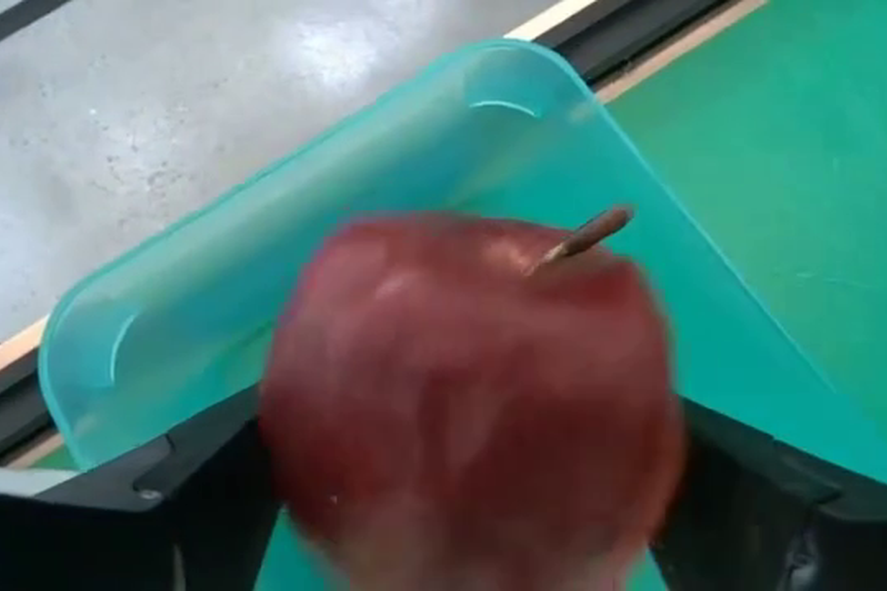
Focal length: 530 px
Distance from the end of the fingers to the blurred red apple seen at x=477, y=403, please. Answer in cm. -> 3.7 cm
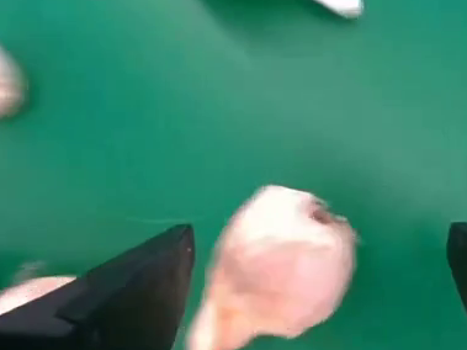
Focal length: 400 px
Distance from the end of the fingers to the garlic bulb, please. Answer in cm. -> 1.5 cm
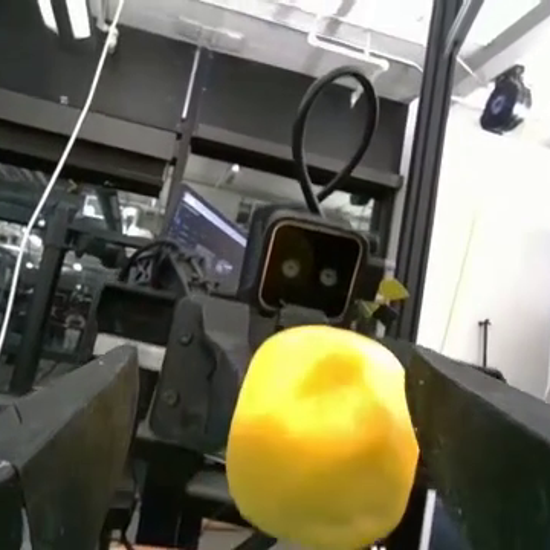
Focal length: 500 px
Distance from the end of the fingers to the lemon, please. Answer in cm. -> 1.7 cm
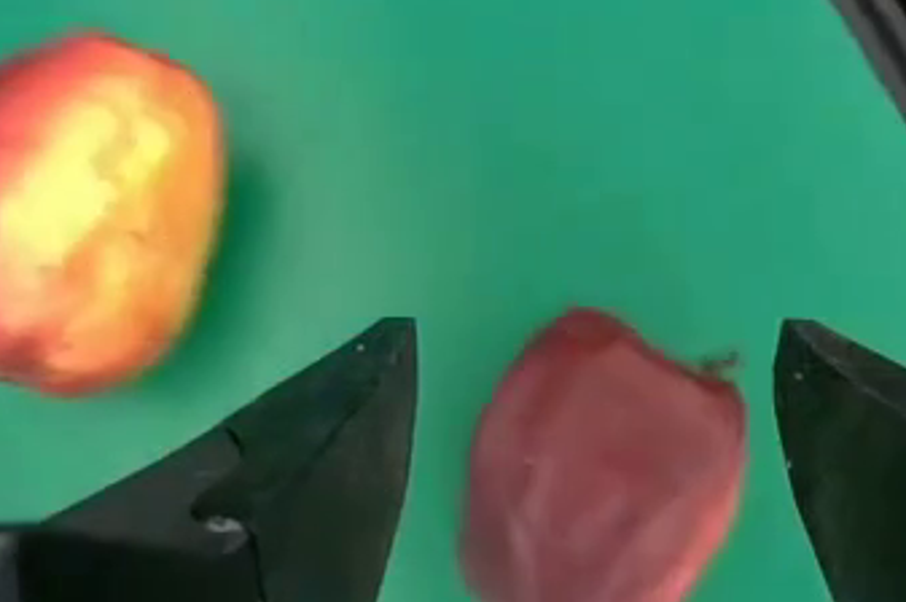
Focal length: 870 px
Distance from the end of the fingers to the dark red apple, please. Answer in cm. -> 9.0 cm
